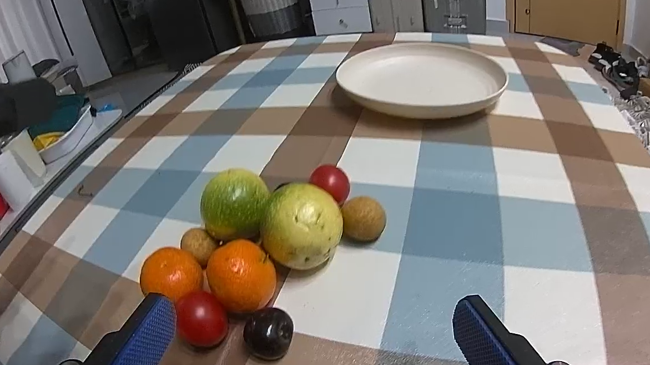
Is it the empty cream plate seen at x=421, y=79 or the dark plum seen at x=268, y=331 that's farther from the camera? I think the empty cream plate.
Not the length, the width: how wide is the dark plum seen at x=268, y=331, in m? About 0.024 meters across.
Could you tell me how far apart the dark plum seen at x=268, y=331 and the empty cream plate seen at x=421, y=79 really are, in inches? Somewhere around 13.1 inches.
